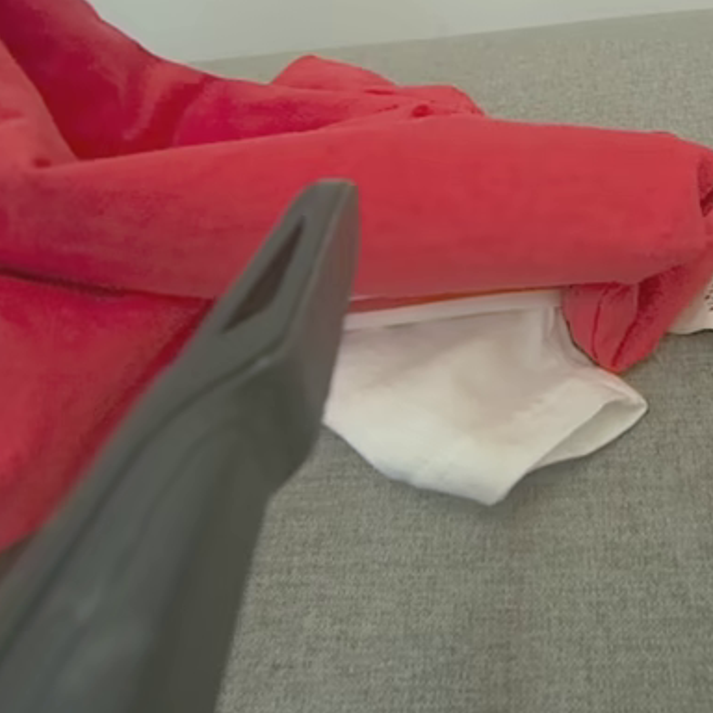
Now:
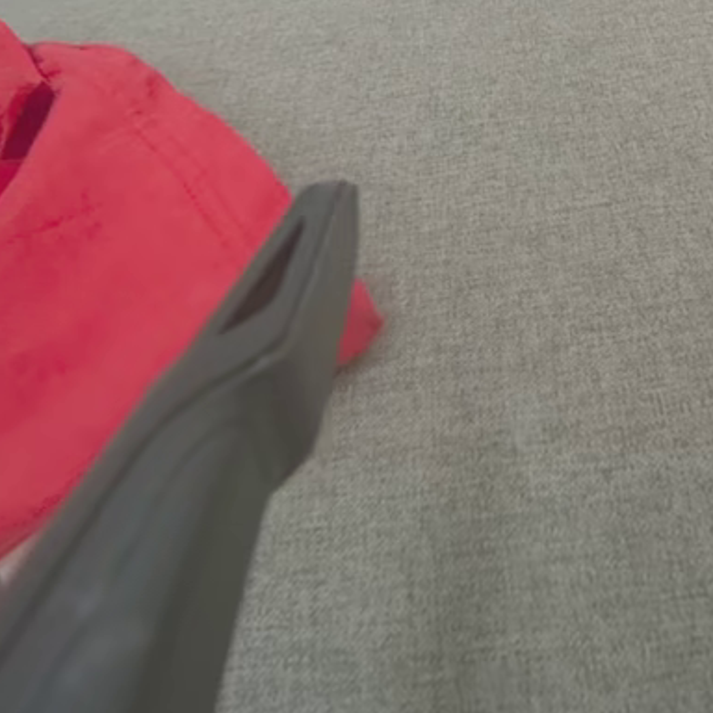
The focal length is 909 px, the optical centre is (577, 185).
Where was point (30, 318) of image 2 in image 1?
hidden
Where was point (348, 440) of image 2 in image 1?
[529, 536]
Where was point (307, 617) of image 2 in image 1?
[498, 685]
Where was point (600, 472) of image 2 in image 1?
out of view
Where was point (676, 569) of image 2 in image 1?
out of view
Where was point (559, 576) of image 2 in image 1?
out of view
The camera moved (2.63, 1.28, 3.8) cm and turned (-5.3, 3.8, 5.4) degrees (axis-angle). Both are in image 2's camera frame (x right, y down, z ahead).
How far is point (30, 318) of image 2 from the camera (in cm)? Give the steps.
In image 1: hidden, so can't triangulate
Depth by eye ~ 21.9 cm
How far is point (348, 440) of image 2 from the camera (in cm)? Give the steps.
In image 1: (529, 536)
Lens distortion: small
With the camera's turn undone = (529, 536) rotated by (5.3, -3.8, -5.4) degrees = (499, 449)
Parallax in x = 499 - 348 = 151 px
Pixels from centre = 499 - 577 = -78 px
Depth = (focal length * move right - pixels from centre * move ahead) / parallax = (909 * 2.63 - (-78) * 3.8) / 151 = (2390.67 - (-296.4)) / 151 = 2687.07 / 151 = 17.8 cm
